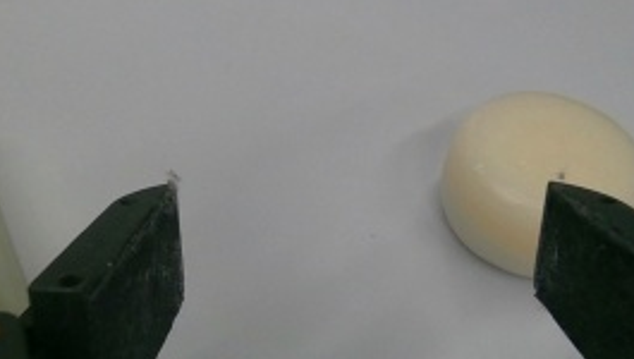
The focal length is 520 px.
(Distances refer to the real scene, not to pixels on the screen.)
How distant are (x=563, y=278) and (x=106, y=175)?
174mm

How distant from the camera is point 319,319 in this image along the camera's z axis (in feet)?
0.567

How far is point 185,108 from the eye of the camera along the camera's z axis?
0.231m

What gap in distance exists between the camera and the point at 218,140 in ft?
0.723

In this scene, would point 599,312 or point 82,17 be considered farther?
point 82,17

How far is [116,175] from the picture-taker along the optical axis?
0.208 m

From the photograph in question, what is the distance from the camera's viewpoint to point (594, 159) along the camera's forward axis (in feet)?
0.572

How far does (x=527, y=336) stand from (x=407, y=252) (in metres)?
0.048

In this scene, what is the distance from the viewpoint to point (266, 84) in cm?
24.3

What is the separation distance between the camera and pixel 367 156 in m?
0.217

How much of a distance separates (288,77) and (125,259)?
0.600 ft

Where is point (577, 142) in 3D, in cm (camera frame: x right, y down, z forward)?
(8.9, -1.3, 17.8)

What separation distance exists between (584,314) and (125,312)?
0.241 ft

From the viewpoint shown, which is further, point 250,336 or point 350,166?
point 350,166

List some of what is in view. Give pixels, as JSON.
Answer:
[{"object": "soap", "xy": [544, 178]}]

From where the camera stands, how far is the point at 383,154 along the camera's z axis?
8.58 inches

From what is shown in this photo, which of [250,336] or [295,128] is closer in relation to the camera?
[250,336]

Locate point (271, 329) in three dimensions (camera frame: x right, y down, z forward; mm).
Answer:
(-15, 49, 170)
